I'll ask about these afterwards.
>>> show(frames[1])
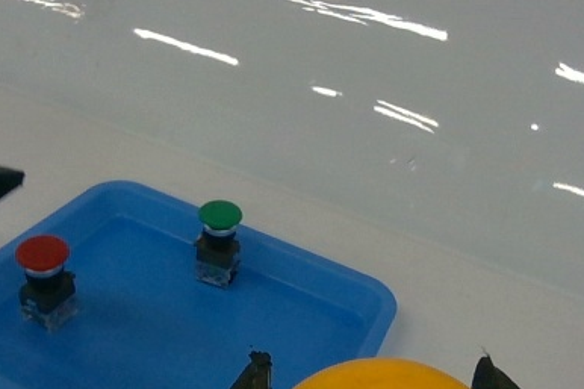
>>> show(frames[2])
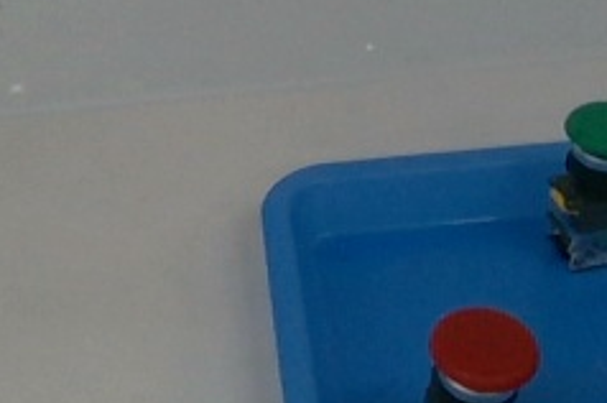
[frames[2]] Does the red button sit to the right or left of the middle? Right.
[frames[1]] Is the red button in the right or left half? Left.
